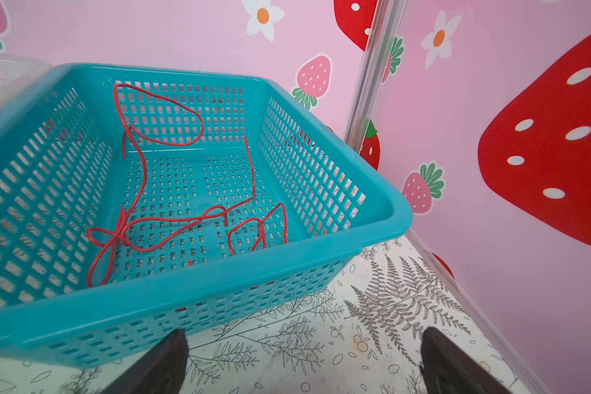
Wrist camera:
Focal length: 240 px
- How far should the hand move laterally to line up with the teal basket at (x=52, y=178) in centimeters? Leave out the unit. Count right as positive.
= -19.9
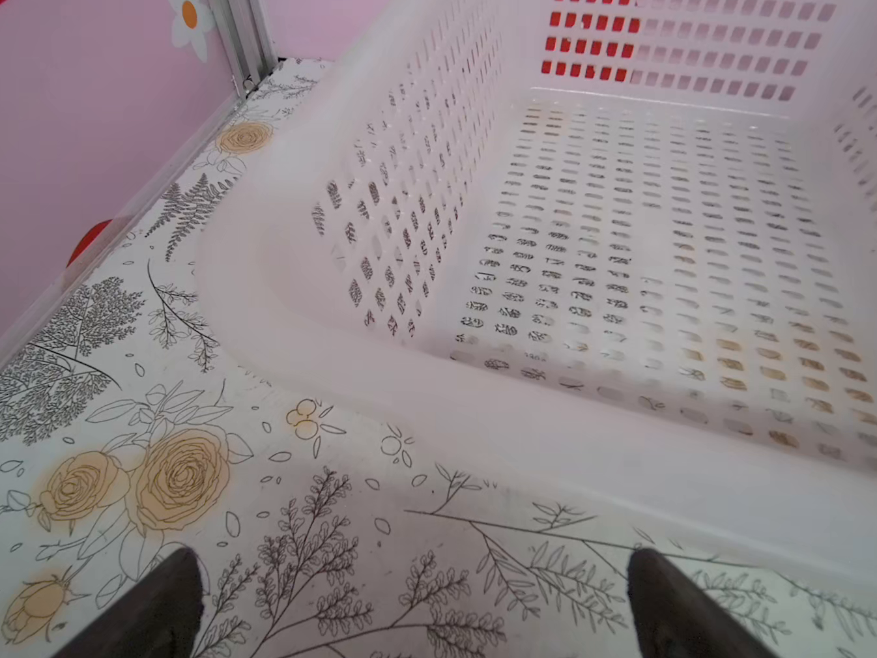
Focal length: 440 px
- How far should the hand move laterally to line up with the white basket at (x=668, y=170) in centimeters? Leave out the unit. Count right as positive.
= +15.6
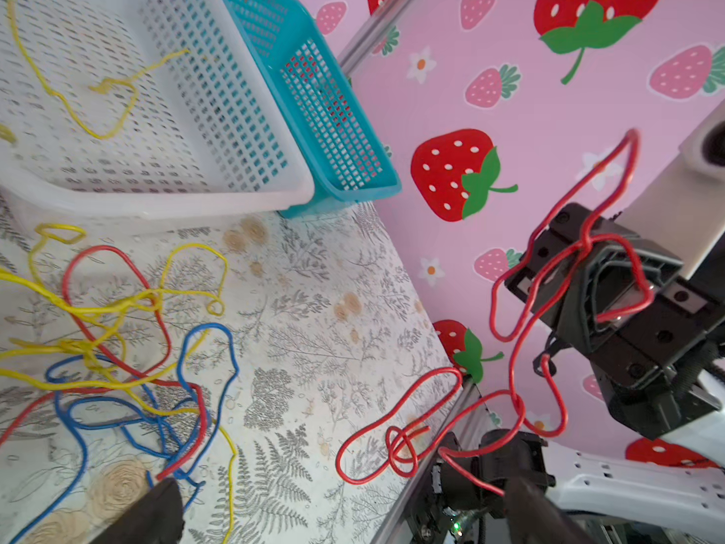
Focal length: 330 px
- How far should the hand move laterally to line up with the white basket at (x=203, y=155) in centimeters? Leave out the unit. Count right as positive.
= -16.3
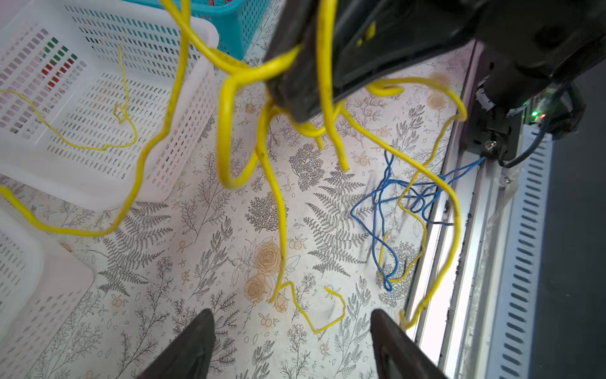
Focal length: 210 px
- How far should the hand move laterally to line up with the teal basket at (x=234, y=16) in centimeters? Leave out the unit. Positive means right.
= -8.3
